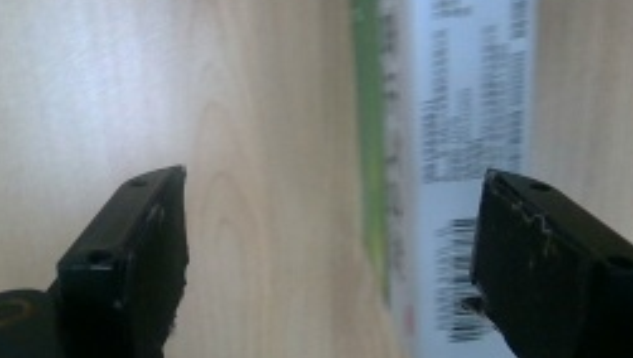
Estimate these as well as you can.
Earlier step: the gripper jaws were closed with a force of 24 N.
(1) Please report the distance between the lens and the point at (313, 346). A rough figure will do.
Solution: roughly 261 millimeters
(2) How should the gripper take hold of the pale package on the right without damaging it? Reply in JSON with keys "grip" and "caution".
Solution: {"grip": "close the two jaws gently on opposite sides of the package", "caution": "avoid squeezing hard, as the package could dent"}
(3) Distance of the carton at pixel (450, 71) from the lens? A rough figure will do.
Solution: roughly 131 millimeters
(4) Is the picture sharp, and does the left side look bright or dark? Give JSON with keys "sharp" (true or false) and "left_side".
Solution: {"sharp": false, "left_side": "bright"}
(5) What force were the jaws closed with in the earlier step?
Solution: 24 N
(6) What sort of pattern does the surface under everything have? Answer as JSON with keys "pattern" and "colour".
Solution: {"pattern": "wood grain", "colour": "light tan"}
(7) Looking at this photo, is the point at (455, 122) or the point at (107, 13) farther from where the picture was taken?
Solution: the point at (107, 13)
